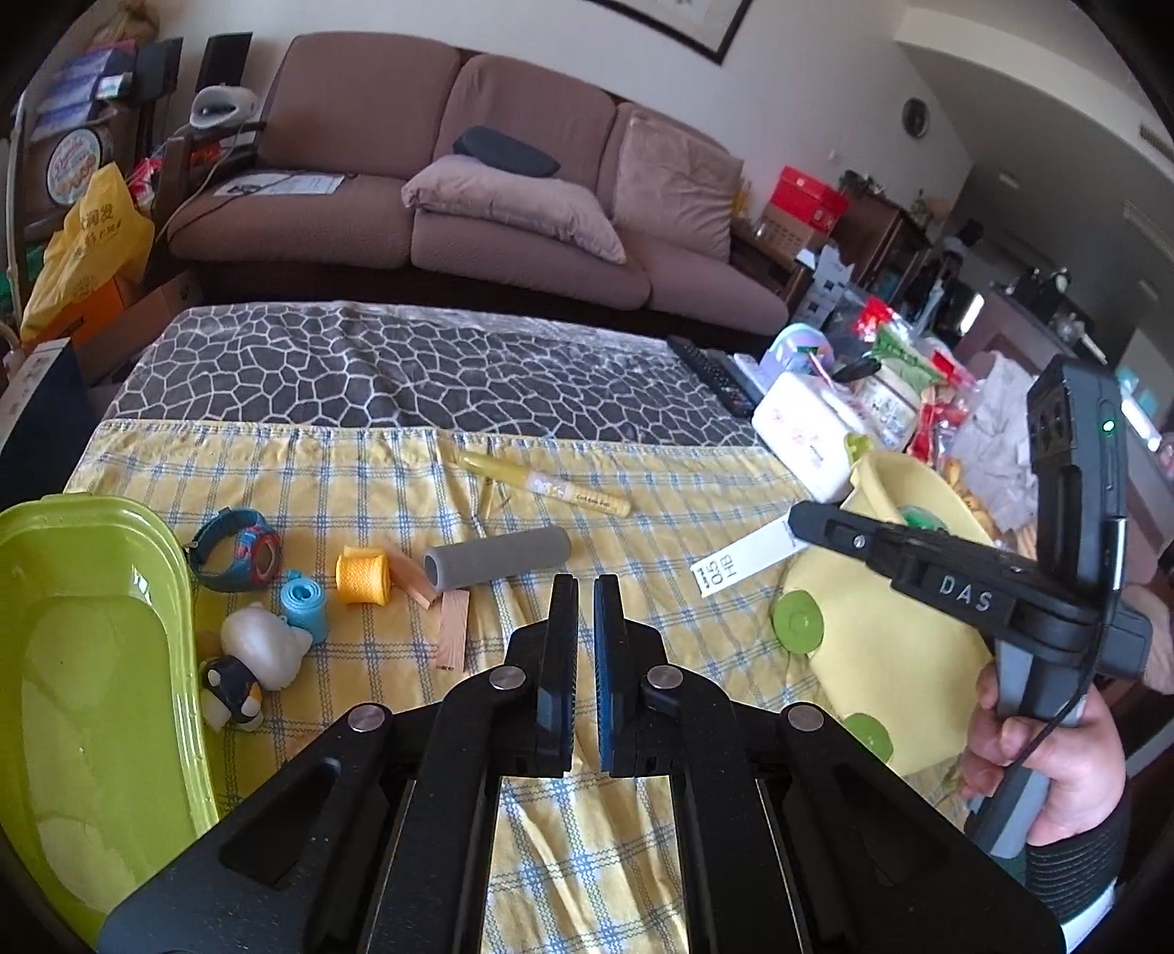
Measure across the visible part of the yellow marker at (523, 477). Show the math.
True size ~ 15.1 cm
Endpoints: (452, 454), (630, 512)
Size in pixels = sqrt((630 - 452)**2 + (512 - 454)**2) = 187 px
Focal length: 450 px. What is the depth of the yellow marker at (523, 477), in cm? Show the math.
Depth = focal length * true size / size in pixels = 450 * 15.1 / 187 = 36.3 cm
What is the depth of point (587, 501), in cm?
36.6
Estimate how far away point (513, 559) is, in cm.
28.3
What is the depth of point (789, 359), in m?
0.692
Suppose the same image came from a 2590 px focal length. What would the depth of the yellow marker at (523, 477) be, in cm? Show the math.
Depth = focal length * true size / size in pixels = 2590 * 15.1 / 187 = 209.1 cm
